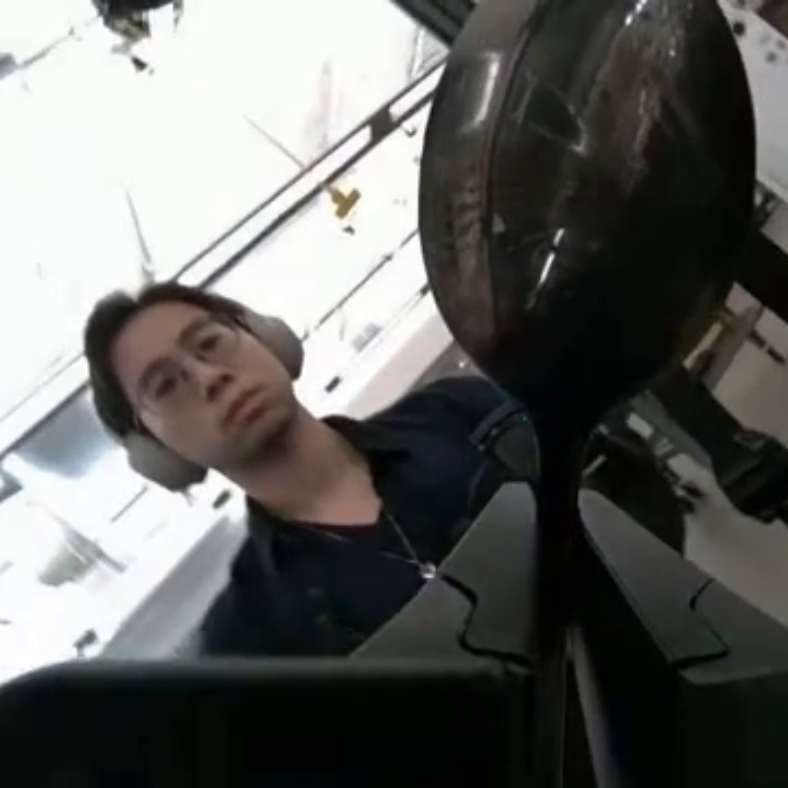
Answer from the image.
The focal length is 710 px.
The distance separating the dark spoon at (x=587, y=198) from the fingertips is 1.9in.
